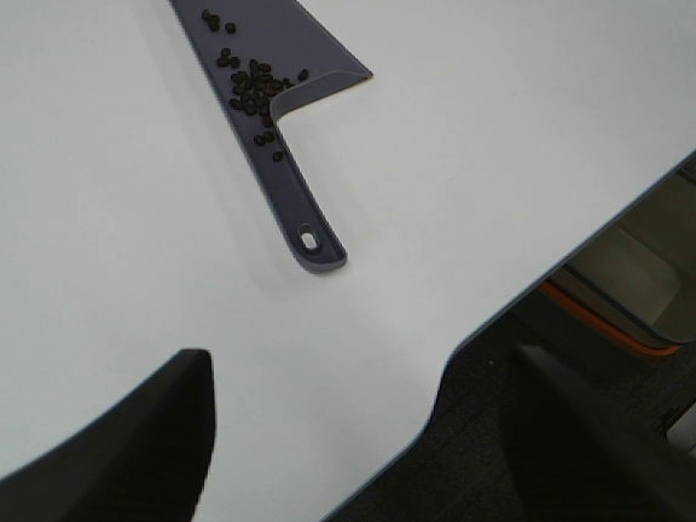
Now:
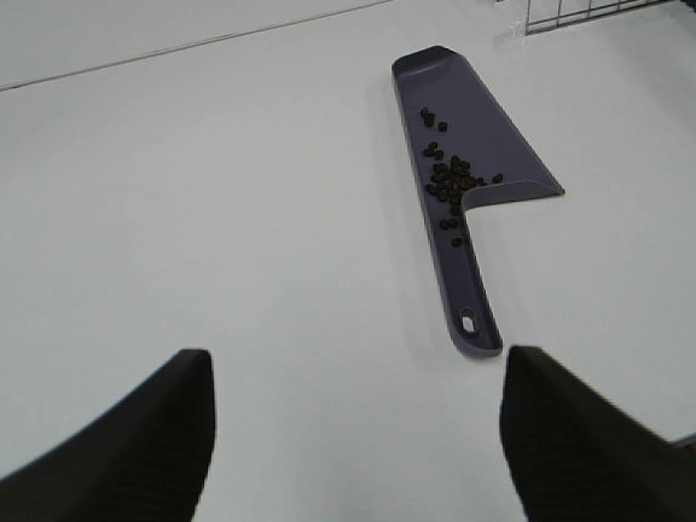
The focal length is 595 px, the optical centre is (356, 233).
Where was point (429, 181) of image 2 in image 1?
[232, 95]
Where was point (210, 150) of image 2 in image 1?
out of view
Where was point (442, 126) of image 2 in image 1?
[230, 27]
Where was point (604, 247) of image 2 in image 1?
[421, 123]
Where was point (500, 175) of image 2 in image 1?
[305, 71]
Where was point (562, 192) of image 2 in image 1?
[371, 75]
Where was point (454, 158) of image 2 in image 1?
[253, 63]
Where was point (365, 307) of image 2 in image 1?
[196, 253]
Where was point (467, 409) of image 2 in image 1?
[325, 326]
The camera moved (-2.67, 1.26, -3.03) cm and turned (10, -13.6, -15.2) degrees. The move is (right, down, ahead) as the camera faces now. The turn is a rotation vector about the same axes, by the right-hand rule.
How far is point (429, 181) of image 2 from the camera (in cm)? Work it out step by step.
Match in image 1: (232, 95)
Lens distortion: small
With the camera's turn undone = (232, 95) rotated by (-10, 13.6, 15.2) degrees = (400, 194)
Parallax in x = 400 - 429 = -29 px
Pixels from centre = 400 - 356 = 44 px
Depth = (focal length × move right - pixels from centre × move ahead) / parallax = (595 × (-2.67) - 44 × (-3.03)) / (-29) = (-1588.65 - (-133.32)) / (-29) = -1455.33 / (-29) = 50.2 cm
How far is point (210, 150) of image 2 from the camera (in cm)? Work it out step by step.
Match in image 1: out of view, so can't triangulate
Depth by eye ≈ 57.0 cm
